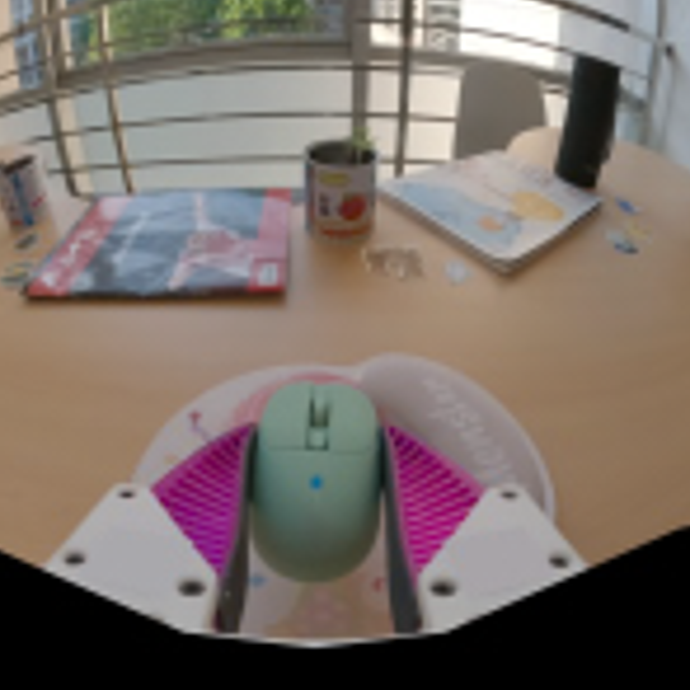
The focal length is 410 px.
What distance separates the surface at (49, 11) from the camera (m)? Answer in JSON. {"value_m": 1.034}
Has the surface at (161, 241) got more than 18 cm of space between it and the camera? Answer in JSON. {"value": true}
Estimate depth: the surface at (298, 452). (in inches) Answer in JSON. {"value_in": 5.3}
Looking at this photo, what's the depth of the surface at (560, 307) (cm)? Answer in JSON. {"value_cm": 35.4}
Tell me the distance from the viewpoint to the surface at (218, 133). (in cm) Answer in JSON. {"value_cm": 160.6}
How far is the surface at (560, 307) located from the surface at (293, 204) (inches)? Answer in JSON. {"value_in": 12.5}
